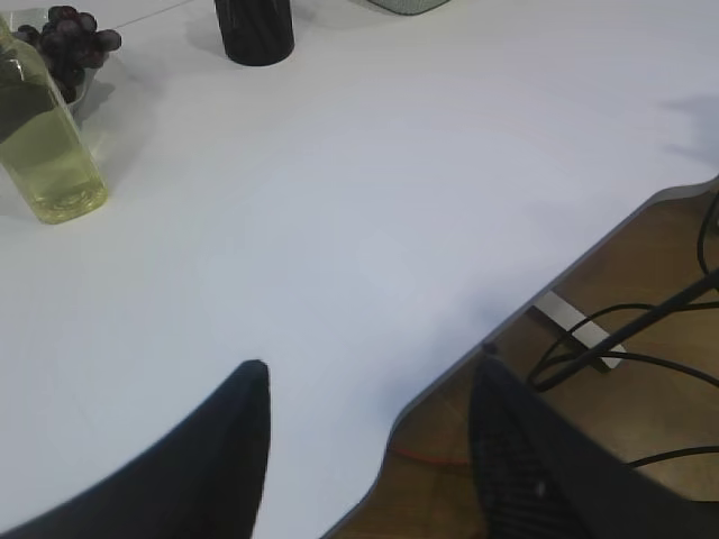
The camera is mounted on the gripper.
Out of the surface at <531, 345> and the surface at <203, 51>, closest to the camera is the surface at <203, 51>.
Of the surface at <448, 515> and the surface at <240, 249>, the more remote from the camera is the surface at <448, 515>.
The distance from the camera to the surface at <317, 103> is 56.7 cm.
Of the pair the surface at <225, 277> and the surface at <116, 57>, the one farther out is the surface at <116, 57>.
